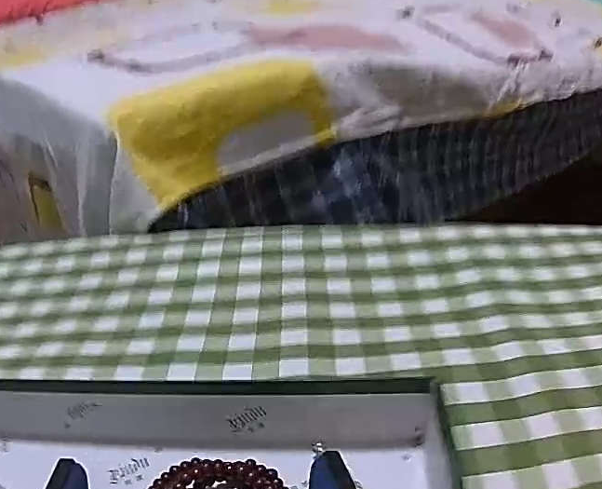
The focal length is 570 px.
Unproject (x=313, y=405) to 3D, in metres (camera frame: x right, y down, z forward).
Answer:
(0.006, 0.063, 0.220)

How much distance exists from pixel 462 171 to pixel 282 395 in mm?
582

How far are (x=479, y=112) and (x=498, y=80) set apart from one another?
2.85 inches

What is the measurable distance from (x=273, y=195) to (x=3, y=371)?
30.5 cm

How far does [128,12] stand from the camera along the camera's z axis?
1.186 metres

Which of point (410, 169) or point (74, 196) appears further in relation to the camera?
point (410, 169)

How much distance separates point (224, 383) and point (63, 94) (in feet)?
1.356

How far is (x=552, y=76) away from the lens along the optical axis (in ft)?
2.755

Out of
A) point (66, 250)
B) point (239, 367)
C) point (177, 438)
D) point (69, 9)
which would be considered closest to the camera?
point (177, 438)

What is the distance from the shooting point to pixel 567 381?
26.0 centimetres

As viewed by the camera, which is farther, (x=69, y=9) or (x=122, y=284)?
(x=69, y=9)

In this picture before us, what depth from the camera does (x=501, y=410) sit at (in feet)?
0.814

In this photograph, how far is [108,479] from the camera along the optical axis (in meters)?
0.216

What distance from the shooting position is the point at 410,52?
2.206 ft

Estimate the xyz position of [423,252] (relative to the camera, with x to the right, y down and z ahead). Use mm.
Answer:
(86, 4, 394)

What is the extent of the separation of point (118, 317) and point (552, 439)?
0.851ft

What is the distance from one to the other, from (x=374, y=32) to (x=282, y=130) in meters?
0.303

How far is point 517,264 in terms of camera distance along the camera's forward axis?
1.236 feet

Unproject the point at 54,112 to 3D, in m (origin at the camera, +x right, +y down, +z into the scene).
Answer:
(-0.233, -0.135, 0.510)

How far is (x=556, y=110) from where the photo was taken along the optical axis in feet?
2.805

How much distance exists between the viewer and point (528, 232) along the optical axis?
41.7cm

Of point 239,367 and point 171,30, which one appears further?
point 171,30

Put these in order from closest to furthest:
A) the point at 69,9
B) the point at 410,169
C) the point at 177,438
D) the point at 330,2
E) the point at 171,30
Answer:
1. the point at 177,438
2. the point at 410,169
3. the point at 171,30
4. the point at 330,2
5. the point at 69,9
